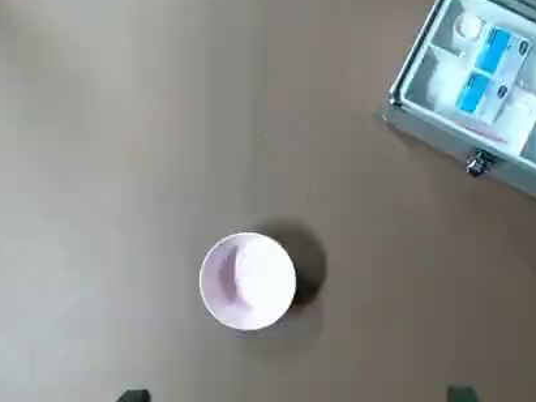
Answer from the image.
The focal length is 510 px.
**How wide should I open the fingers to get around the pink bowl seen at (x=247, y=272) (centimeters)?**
12.0 centimeters

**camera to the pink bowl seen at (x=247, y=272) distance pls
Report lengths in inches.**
26.1 inches

